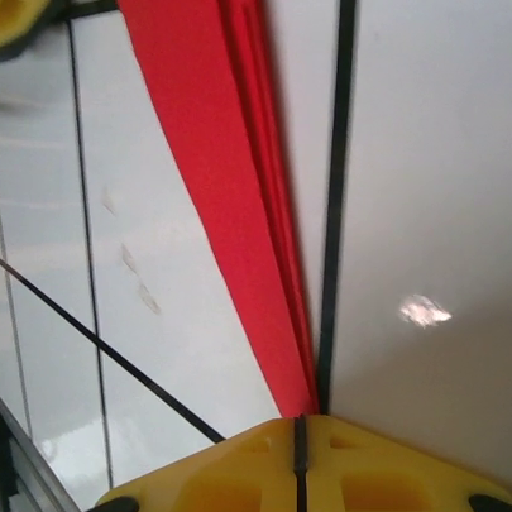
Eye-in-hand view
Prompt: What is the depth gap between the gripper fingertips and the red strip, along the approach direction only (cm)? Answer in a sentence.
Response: Projected onto the approach axis, the distance from the fingertips to the red strip comes to 3.5 centimeters.

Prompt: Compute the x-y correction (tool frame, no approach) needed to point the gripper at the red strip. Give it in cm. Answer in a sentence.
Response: Along its own axes, the gripper should go toward the red strip by 2.1 centimeters to the left and 7.4 centimeters up.

